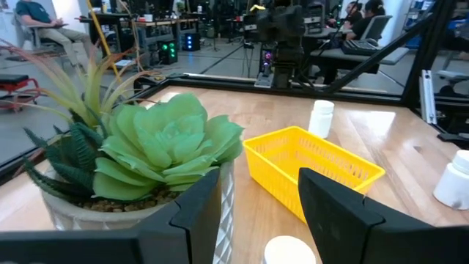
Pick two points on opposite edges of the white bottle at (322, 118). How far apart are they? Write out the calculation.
Physical span ≈ 4.1 cm
Endpoints: (311, 117), (331, 120)
Span in pixels = √((331 - 311)² + (120 - 117)²) = 20 px
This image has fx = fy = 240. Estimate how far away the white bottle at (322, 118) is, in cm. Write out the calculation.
Depth = focal length · physical span / span in pixels = 240 · 4.1 / 20 = 49.2 cm
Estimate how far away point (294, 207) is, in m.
0.294
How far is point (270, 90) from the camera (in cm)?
77.4
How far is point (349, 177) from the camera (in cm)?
31.4
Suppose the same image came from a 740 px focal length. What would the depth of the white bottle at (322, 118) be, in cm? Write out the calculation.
Depth = focal length · physical span / span in pixels = 740 · 4.1 / 20 = 151.7 cm
